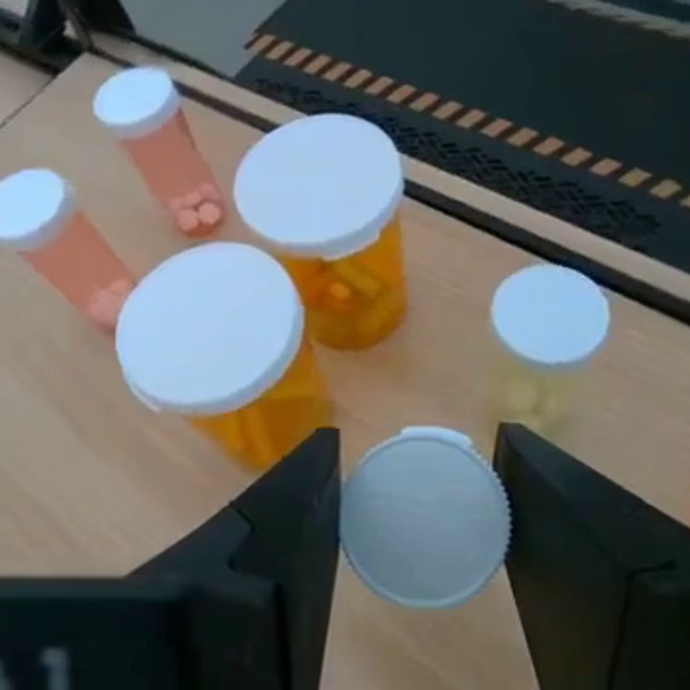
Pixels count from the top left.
(1) Planning a pinch grasp: is the small pale bottle at <139, 112> narrower than the 5 centimetres finger gap? Answer in JSON.
Solution: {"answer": true}
(2) When you look at this photo, can you tell me which of the two, the white cap at <425, 500> or the small pale bottle at <139, 112>, is positioned farther away from the camera that took it? Answer in JSON.
Solution: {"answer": "small pale bottle"}
(3) Please, the length of the small pale bottle at <139, 112> in cm? Answer in JSON.
Solution: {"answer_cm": 6.4}
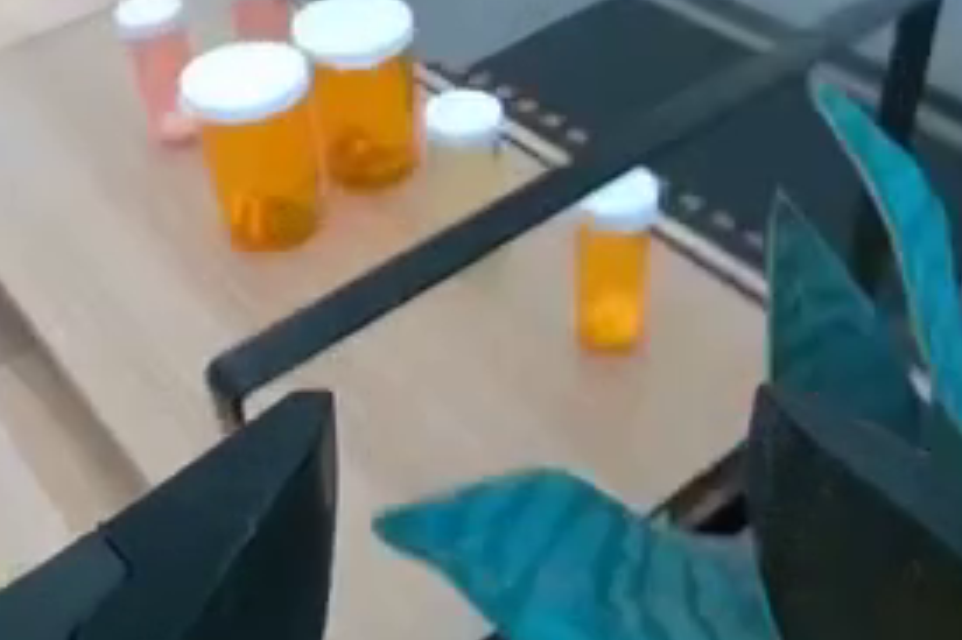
(4) Planning a pinch grasp: is the orange medicine bottle at <243, 85> narrower than the 2 centimetres finger gap? Answer in JSON.
Solution: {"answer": false}
(5) Please, the length of the orange medicine bottle at <243, 85> in cm? Answer in JSON.
Solution: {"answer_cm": 7.7}
